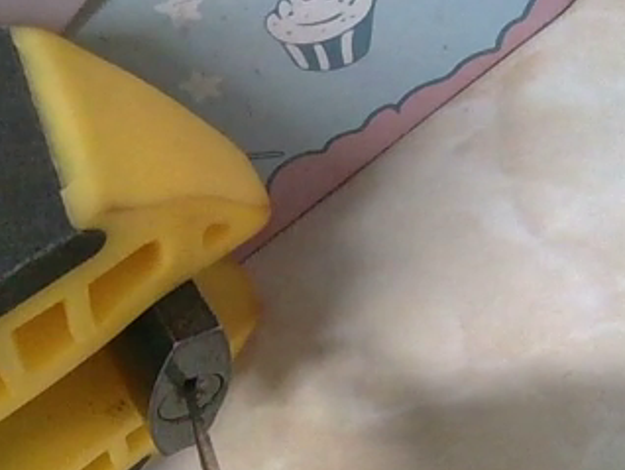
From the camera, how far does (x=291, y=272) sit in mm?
150

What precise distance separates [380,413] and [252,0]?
0.06 metres

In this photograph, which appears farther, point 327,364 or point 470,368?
point 327,364

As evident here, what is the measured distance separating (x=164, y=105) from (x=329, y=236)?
0.05 m

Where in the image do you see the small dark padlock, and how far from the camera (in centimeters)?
[191,368], 10.7 centimeters

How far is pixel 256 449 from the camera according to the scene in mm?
136

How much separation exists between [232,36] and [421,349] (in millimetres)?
55

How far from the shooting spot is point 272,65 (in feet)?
0.40

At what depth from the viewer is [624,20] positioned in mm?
118

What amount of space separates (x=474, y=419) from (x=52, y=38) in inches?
3.01

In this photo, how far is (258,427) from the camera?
0.14 metres

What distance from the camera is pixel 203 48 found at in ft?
0.38

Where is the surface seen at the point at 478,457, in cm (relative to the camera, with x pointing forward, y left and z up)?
(10.4, -2.2, -3.0)

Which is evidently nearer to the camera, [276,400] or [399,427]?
[399,427]

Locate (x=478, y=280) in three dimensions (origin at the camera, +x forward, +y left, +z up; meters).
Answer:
(0.117, -0.024, -0.007)

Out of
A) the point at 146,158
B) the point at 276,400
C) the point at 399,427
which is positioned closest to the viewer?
the point at 146,158

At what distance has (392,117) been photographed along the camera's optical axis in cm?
13.5

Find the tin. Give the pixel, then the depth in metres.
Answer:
(394, 4), 0.119 metres

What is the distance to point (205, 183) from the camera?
3.93 inches
